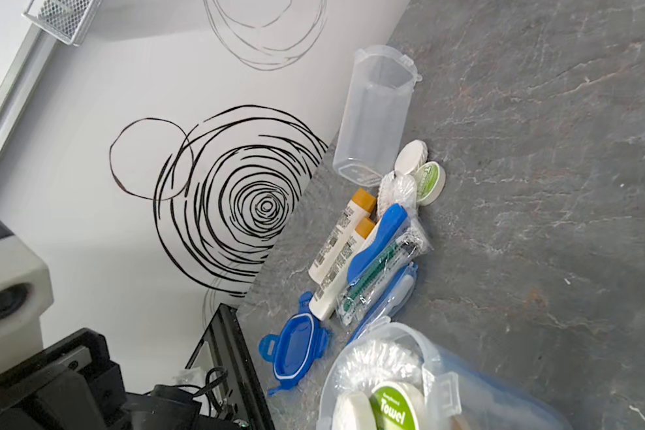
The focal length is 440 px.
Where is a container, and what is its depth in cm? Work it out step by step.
Pixel: (384, 70)
Edge pixels: (344, 109), (404, 122)
Apparent size = sqrt((404 - 344)^2 + (122 - 109)^2) = 61 px
Real size: about 7.4 cm
Depth = focal length * real size / apparent size = 440 * 7.4 / 61 = 53.4 cm
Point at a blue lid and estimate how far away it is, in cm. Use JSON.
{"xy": [292, 350], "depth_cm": 54.0}
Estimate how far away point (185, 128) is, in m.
0.683
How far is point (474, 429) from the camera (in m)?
0.196
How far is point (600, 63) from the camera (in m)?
0.358
